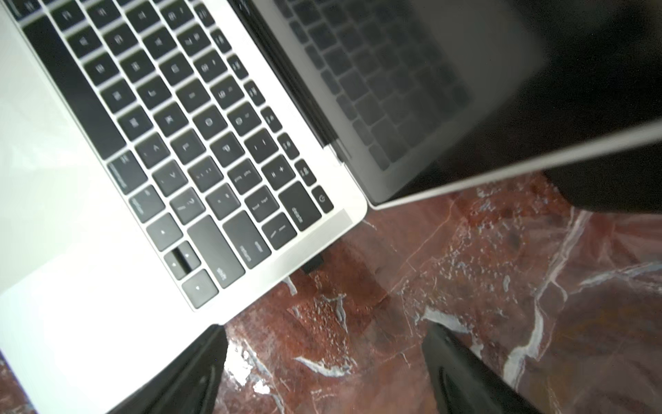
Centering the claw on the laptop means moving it 7.2 centimeters to the left and 6.0 centimeters up.
